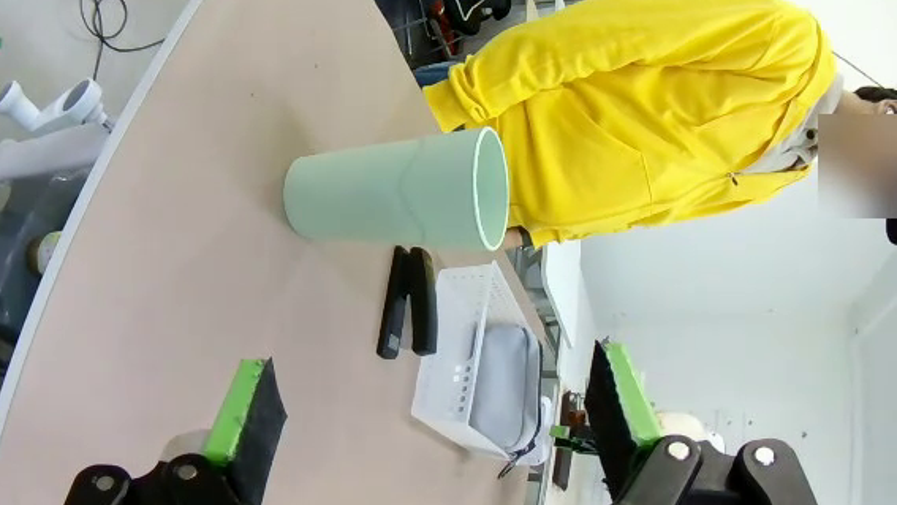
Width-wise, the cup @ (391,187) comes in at 7.3 cm.
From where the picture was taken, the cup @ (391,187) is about 39.3 cm away.
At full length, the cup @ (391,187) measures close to 17.6 cm.
